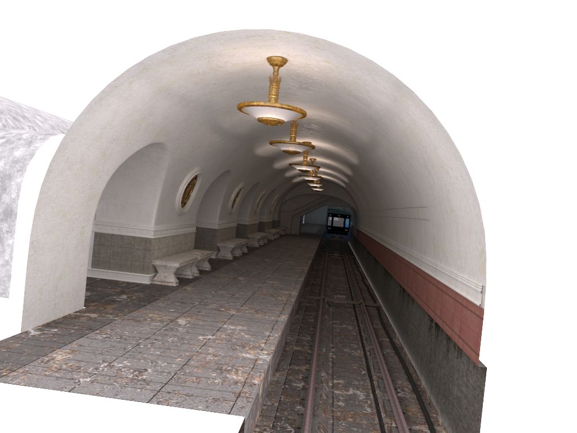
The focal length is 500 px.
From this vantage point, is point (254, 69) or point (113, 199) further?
point (113, 199)

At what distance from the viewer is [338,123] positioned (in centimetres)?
1098

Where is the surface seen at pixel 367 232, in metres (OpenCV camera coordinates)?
(3.97, 0.78, 25.21)

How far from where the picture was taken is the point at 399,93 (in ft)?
20.7

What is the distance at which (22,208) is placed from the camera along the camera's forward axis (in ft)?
26.3

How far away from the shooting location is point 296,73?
7771 mm

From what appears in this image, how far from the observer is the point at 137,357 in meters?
5.80

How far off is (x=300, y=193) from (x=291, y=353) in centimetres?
2517

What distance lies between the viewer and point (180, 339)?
265 inches

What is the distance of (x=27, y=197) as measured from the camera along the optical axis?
26.4ft

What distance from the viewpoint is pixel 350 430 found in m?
7.08

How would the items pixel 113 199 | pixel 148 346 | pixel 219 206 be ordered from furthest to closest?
pixel 219 206, pixel 113 199, pixel 148 346

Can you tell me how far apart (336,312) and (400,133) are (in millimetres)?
8607

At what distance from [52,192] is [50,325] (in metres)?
1.81

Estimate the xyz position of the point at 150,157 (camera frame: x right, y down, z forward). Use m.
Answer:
(-2.75, -1.17, 9.96)

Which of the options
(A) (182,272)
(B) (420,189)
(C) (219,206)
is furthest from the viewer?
(C) (219,206)

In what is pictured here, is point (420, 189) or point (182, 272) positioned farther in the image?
point (182, 272)

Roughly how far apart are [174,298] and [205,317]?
57.6 inches

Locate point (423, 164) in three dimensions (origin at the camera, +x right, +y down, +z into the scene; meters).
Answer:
(2.14, -0.83, 7.92)

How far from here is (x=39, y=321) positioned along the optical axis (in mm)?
6695

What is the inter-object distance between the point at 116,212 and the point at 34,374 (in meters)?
6.04

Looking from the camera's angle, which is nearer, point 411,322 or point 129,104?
point 129,104

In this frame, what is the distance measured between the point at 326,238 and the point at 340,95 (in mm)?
35169
